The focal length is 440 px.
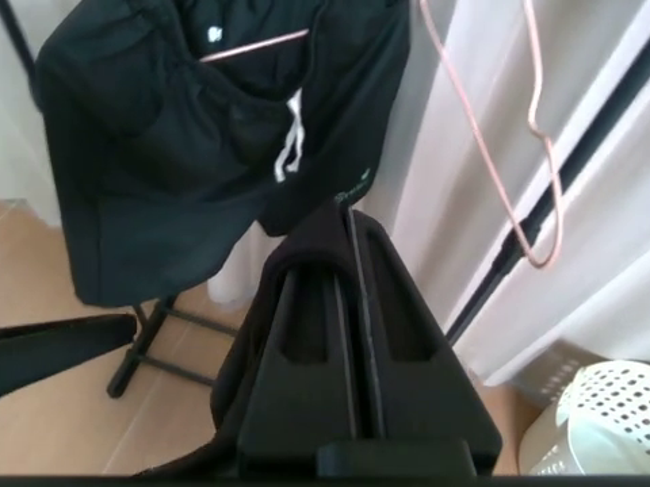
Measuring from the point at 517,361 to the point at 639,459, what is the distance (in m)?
0.44

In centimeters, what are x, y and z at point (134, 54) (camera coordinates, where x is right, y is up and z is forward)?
(-18.9, 18.8, 42.8)

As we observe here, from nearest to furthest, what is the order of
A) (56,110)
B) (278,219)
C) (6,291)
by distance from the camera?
(56,110) < (278,219) < (6,291)

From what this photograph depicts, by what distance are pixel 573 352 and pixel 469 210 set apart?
542mm

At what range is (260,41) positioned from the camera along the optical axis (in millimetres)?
520

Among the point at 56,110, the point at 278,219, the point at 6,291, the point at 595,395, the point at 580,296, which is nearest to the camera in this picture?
the point at 56,110

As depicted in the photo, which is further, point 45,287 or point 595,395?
point 45,287

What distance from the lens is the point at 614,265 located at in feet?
2.66

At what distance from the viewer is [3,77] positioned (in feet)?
3.31

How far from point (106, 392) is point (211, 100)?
1040 millimetres

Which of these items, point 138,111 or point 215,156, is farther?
point 215,156

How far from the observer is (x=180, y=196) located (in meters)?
0.59

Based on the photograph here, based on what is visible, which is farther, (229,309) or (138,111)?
(229,309)

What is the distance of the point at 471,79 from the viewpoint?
651mm

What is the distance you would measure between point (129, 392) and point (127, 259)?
0.76 m

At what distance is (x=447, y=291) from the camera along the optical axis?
1047 millimetres

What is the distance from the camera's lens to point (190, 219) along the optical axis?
2.098 feet

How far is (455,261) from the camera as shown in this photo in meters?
0.97

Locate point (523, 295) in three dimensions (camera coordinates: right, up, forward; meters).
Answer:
(0.454, -0.120, 1.025)

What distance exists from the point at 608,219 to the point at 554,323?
30.2 cm

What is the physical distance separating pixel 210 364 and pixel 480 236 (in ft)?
2.80

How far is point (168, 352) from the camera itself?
130.4cm

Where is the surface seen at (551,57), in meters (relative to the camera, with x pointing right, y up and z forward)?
(0.314, 0.258, 0.619)
